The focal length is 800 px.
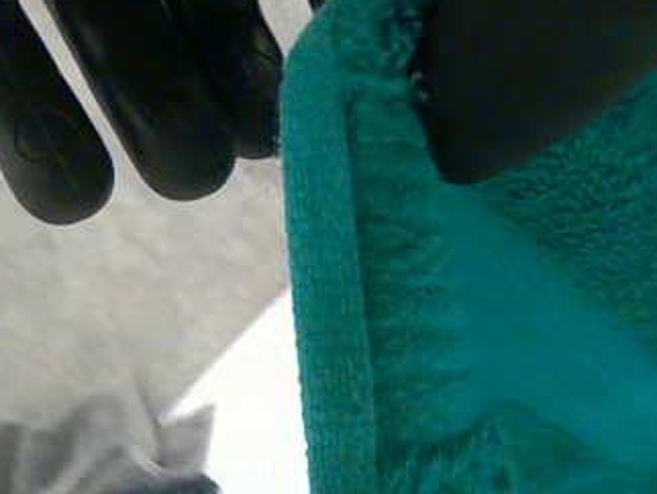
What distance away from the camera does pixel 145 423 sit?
67.8cm

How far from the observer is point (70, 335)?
711 mm

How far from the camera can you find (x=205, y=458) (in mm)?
625

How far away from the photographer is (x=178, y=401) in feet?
2.47

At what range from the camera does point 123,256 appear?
2.379 feet

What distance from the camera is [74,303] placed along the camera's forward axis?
2.328 ft

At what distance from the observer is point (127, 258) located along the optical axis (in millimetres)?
727

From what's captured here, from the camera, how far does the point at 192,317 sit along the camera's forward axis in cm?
75.8

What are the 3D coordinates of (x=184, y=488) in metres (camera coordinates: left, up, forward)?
(0.090, -0.150, 0.500)

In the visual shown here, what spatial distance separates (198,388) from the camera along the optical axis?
74.8 cm
